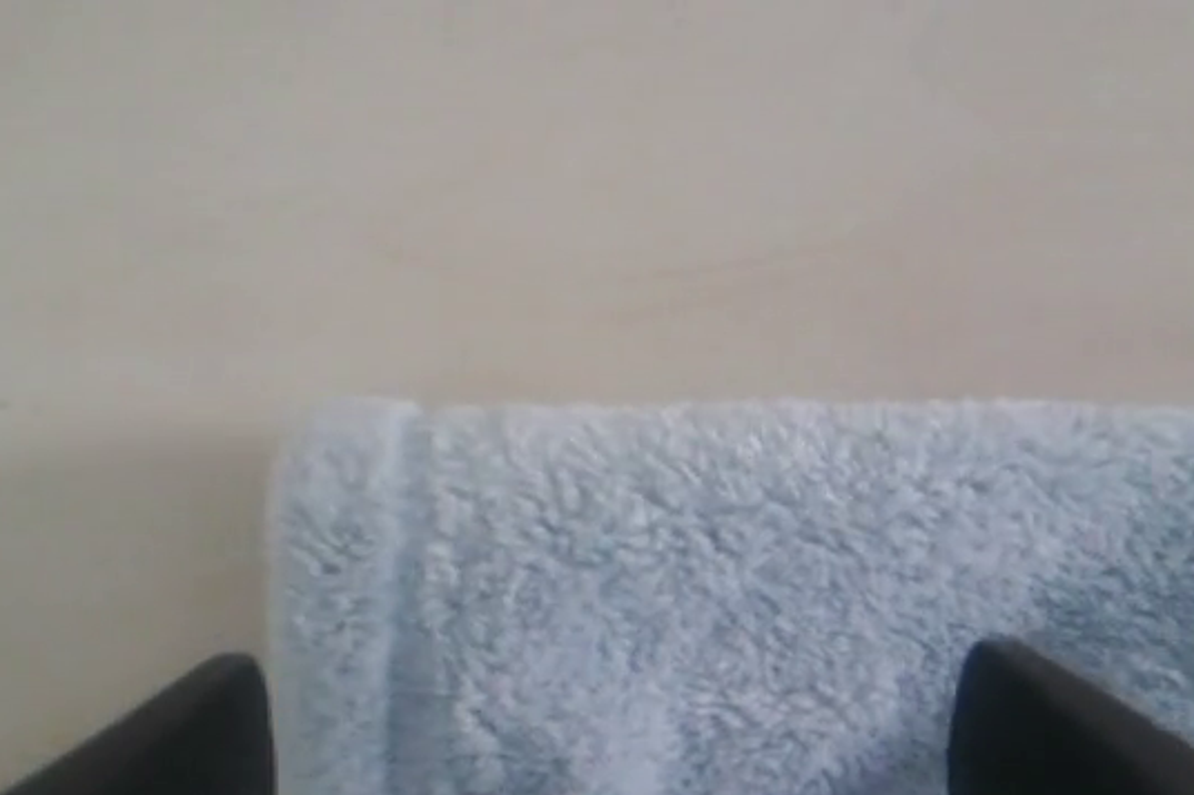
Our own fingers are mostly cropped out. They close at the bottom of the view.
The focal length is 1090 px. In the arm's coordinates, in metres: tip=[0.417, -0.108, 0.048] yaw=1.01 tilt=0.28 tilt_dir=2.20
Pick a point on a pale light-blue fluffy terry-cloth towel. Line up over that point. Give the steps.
Pale light-blue fluffy terry-cloth towel: pixel (613, 666)
Where the gripper would land: (596, 677)
Error right in the image ≈ 0.003 m
Error up in the image ≈ 0.001 m
Image right, in the arm's axes = (cos(yaw), sin(yaw)) = (cos(1.01), sin(1.01)) = (0.532, 0.847)
Image up, in the arm's axes = (-sin(yaw), cos(yaw)) = (-0.847, 0.532)
Move = error right × image right + error up × image up = 0.003 × (0.532, 0.847) + 0.001 × (-0.847, 0.532) = (0.001, 0.003) m
Target = tip + move = (0.417, -0.108) + (0.001, 0.003) = (0.418, -0.105) m
Distance to move = √(0.001² + 0.003²) = 0.003 m
Lined up to begin with (within 0.02 m)? 0.003 < 0.02, so yes
